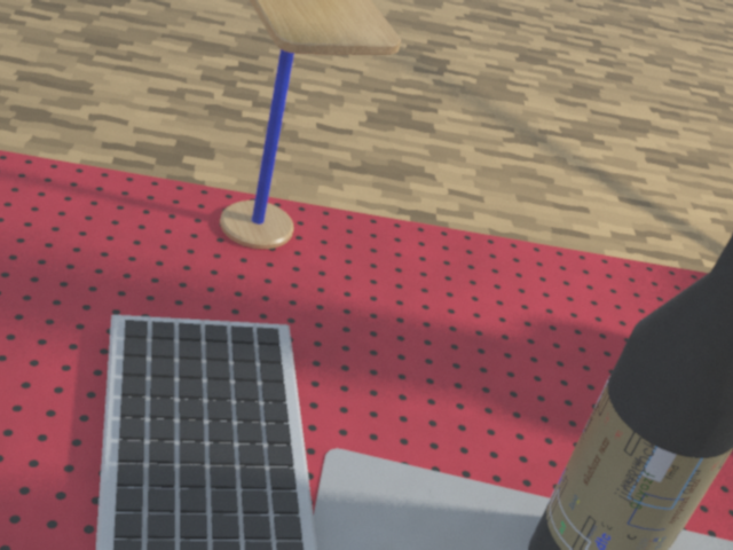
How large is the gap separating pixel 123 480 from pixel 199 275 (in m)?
0.229

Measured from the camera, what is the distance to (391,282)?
0.866 meters

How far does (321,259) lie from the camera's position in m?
0.871

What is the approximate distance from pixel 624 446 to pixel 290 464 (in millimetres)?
217

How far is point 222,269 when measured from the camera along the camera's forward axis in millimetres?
833

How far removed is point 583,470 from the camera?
0.600m

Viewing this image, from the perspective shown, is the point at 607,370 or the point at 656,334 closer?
the point at 656,334

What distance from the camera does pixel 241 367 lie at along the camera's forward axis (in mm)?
727

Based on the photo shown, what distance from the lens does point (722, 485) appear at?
759 mm

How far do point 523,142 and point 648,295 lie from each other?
5.030 ft

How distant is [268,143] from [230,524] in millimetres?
328

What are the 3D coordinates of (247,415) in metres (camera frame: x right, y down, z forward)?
(-0.079, 0.094, 0.693)

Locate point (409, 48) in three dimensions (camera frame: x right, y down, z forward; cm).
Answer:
(11.1, -58.6, 269.0)

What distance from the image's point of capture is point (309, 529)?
634mm

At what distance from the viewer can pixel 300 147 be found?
2.205 metres

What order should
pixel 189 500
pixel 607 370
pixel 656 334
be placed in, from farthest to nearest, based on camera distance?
pixel 607 370, pixel 189 500, pixel 656 334
